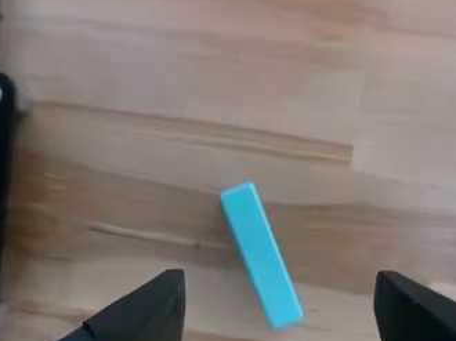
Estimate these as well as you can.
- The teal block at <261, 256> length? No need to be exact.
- 0.06 m
